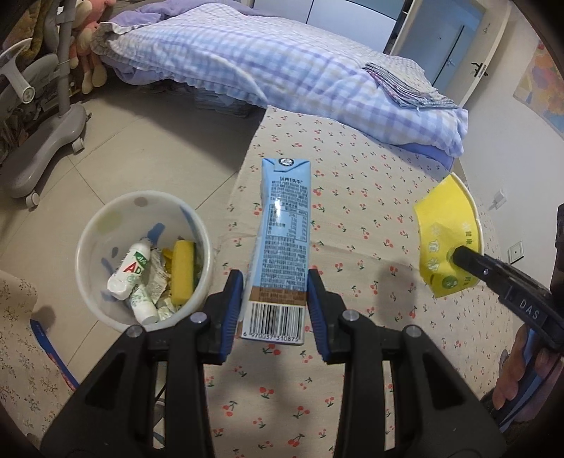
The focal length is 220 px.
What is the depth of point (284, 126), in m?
0.391
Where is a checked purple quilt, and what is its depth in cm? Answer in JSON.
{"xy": [282, 63], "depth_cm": 45.9}
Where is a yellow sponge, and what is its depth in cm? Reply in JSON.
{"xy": [184, 272], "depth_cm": 27.5}
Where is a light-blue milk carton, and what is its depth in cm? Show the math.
Location: (282, 242)
Endpoints: (254, 249), (309, 253)
Size in pixels = √((309 − 254)² + (253 − 249)²) = 55 px
Real size ≈ 3.0 cm
Distance = focal length × real size ÷ size in pixels = 220 × 3.0 ÷ 55 = 12.0 cm
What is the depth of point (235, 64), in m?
0.490
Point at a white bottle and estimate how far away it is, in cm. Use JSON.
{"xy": [129, 270], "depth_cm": 26.5}
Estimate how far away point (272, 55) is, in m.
0.457
